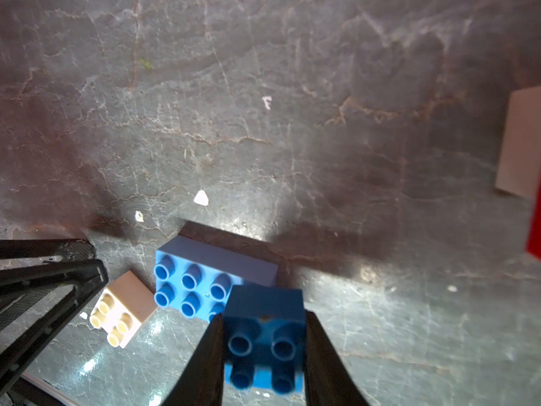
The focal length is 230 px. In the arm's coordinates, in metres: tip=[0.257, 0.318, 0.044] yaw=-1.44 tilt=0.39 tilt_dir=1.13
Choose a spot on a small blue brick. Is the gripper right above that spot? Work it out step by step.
Small blue brick: at (264, 338)
Spot straight below the gripper: (259, 329)
Error right in the image ≈ 0.004 m
Error up in the image ≈ 0.003 m
Image right, in the arm's axes = (cos(yaw), sin(yaw)) = (cos(-1.44), sin(-1.44)) = (0.130, -0.991)
Image up, in the arm's axes = (-sin(yaw), cos(yaw)) = (0.991, 0.130)
Move = error right * image right + error up * image up = 0.004 * (0.130, -0.991) + 0.003 * (0.991, 0.130) = (0.003, -0.004) m
Goal = tip + move = (0.257, 0.318) + (0.003, -0.004) = (0.260, 0.314) m
Distance to move = sqrt(0.003^2 + (-0.004)^2) = 0.005 m
Lined up (within 0.02 m)? 0.005 < 0.02, so yes
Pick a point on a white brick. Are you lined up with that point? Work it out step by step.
White brick: at (120, 309)
Spot straight below the gripper: (259, 329)
Error right in the image ≈ -0.095 m
Error up in the image ≈ -0.027 m (as if seen from straight overhead; perspective puts the point's pixel above the landing spot)
Image right, in the arm's axes = (cos(yaw), sin(yaw)) = (cos(-1.44), sin(-1.44)) = (0.130, -0.991)
Image up, in the arm's axes = (-sin(yaw), cos(yaw)) = (0.991, 0.130)
Move = error right * image right + error up * image up = -0.095 * (0.130, -0.991) + (-0.027) * (0.991, 0.130) = (-0.039, 0.091) m
Goal = tip + move = (0.257, 0.318) + (-0.039, 0.091) = (0.218, 0.409) m
Distance to move = sqrt((-0.039)^2 + 0.091^2) = 0.099 m
Lined up (within 0.02 m)? 0.099 >= 0.02, so no
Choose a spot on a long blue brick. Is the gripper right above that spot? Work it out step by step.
Long blue brick: at (204, 274)
Spot straight below the gripper: (259, 329)
Error right in the image ≈ -0.034 m
Error up in the image ≈ 0.010 m
Image right, in the arm's axes = (cos(yaw), sin(yaw)) = (cos(-1.44), sin(-1.44)) = (0.130, -0.991)
Image up, in the arm's axes = (-sin(yaw), cos(yaw)) = (0.991, 0.130)
Move = error right * image right + error up * image up = -0.034 * (0.130, -0.991) + 0.010 * (0.991, 0.130) = (0.005, 0.035) m
Goal = tip + move = (0.257, 0.318) + (0.005, 0.035) = (0.262, 0.353) m
Distance to move = sqrt(0.005^2 + 0.035^2) = 0.035 m
Lined up (within 0.02 m)? 0.035 >= 0.02, so no
